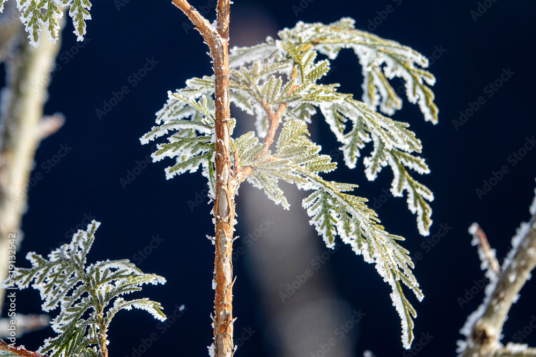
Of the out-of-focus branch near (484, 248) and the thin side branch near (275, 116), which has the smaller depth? the out-of-focus branch
